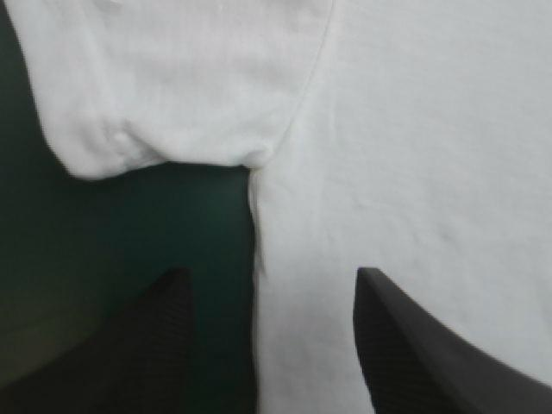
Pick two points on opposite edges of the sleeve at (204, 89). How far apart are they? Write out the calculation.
Actual size ≈ 8.3 cm
Opposite edges: (33, 89), (304, 89)
Apparent size = 304 − 33 = 271 px
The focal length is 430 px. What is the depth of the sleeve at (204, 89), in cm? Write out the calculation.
Depth = focal length × actual size ÷ apparent size = 430 × 8.3 ÷ 271 = 13.2 cm
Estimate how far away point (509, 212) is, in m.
0.151
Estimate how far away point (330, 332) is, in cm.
13.7
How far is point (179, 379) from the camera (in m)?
0.106
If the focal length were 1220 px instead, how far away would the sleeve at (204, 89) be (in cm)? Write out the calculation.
Depth = focal length × actual size ÷ apparent size = 1220 × 8.3 ÷ 271 = 37.4 cm
